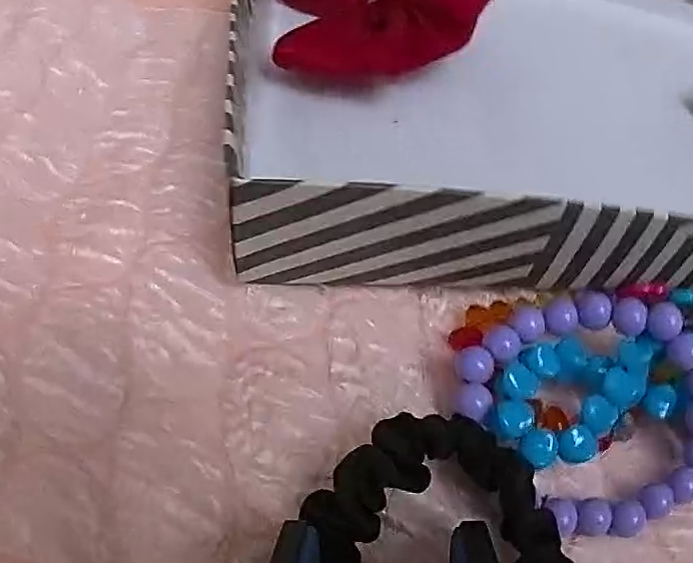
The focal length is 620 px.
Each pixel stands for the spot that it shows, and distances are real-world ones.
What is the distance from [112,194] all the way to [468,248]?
0.11 meters

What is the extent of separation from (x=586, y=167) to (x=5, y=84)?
0.698ft

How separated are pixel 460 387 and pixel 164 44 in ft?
0.62

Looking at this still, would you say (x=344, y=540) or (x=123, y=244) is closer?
(x=344, y=540)

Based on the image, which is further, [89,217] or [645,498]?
[89,217]

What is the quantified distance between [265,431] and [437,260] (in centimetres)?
6.0

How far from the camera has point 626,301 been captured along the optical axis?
0.14m

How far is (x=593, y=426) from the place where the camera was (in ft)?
0.44

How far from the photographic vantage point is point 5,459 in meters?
0.12

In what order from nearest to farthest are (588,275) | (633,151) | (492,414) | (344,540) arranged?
(344,540) < (492,414) < (588,275) < (633,151)

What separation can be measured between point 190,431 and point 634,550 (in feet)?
0.35

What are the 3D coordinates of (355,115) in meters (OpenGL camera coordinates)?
(0.002, 0.058, -0.210)

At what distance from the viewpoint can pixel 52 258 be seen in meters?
0.16

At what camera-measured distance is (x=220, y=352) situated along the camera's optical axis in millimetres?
148

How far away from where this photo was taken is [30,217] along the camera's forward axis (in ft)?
0.54

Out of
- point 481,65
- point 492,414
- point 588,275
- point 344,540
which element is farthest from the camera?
point 481,65

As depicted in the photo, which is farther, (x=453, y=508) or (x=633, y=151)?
(x=633, y=151)

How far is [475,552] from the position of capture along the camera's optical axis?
97 mm

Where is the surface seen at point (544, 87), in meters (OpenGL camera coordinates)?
(0.080, 0.083, -0.239)

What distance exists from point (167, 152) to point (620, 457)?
163 mm

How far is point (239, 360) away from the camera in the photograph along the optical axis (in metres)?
0.15

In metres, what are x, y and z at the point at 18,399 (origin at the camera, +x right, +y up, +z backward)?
(-0.079, -0.025, -0.130)

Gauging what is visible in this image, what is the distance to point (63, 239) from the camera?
0.533 ft
